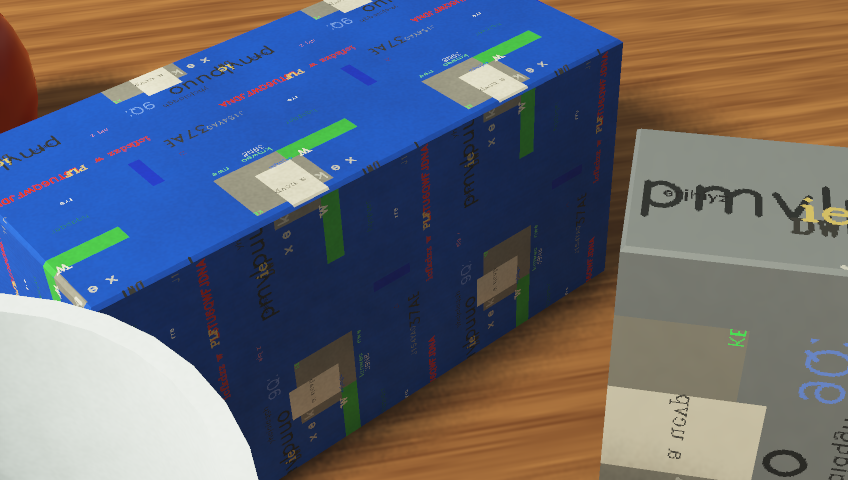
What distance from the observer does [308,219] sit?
23.4cm

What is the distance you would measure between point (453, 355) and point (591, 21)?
0.587 feet

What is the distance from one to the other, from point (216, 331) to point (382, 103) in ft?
0.20

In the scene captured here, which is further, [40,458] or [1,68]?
[1,68]

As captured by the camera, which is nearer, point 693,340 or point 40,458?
point 40,458

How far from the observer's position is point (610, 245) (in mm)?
328

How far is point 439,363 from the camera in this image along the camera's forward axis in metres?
0.29

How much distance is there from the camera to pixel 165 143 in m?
0.25

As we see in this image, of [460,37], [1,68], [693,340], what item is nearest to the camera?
[693,340]

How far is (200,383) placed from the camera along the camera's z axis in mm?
132

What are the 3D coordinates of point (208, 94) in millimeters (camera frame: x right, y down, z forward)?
(-47, -32, 262)

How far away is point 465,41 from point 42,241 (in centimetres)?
10.7

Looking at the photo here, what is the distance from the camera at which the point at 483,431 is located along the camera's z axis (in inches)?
10.91

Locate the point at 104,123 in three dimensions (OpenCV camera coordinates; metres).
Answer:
(-0.068, -0.025, 0.255)

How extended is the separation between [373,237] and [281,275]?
0.076 feet

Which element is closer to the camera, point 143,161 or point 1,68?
point 143,161

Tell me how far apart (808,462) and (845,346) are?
30mm

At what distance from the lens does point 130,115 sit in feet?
0.84

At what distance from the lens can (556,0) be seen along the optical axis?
43.8cm

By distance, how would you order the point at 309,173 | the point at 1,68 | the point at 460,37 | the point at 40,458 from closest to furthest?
the point at 40,458
the point at 309,173
the point at 460,37
the point at 1,68

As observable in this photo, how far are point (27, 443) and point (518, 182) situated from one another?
0.14 meters

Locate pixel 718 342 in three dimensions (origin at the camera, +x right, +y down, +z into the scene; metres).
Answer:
(0.052, 0.018, 0.212)

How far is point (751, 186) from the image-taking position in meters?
0.22
